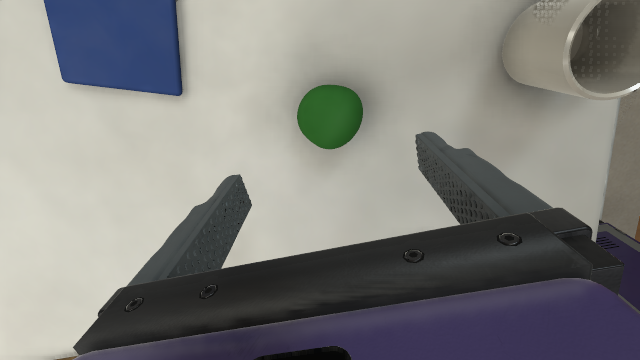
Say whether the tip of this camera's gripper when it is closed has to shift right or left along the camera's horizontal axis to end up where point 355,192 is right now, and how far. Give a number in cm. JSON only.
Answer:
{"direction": "right", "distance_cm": 3.0}

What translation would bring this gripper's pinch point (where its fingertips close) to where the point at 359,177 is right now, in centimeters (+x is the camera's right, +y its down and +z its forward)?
(3.3, 0.3, 9.7)

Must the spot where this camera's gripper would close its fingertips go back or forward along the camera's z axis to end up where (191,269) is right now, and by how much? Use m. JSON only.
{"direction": "back", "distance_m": 0.068}

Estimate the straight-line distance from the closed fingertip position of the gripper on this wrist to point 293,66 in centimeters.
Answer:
11.0

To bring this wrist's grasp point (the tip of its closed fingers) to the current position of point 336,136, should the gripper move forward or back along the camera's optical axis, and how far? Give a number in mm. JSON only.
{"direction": "forward", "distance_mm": 31}

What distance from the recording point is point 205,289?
7.3cm

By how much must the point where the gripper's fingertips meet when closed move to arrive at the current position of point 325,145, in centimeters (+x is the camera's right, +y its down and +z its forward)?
(-0.1, -2.1, 4.0)

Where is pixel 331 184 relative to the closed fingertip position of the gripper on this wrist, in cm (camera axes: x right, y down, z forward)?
(0.6, 1.0, 10.1)

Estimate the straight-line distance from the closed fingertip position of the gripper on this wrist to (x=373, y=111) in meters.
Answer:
0.099

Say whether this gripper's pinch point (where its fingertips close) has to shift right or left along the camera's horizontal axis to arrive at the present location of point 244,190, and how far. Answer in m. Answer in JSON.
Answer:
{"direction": "left", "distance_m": 0.054}

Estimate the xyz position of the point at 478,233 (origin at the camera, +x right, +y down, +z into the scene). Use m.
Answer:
(0.037, 0.012, 0.068)

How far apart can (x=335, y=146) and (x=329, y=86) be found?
0.149 feet

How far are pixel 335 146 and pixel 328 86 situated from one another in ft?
0.150

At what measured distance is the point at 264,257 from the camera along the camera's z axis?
1.065ft

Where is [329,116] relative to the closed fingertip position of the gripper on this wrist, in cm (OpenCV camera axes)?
(0.1, -4.1, 2.6)

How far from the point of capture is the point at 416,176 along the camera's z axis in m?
0.281

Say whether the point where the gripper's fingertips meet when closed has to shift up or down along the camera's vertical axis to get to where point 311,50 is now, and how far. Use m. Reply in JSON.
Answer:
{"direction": "up", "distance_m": 0.101}

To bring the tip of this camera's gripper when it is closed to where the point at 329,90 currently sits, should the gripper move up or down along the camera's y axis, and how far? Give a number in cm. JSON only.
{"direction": "up", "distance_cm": 6.1}

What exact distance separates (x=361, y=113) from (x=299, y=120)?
49 mm

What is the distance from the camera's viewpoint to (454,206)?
12.9 cm
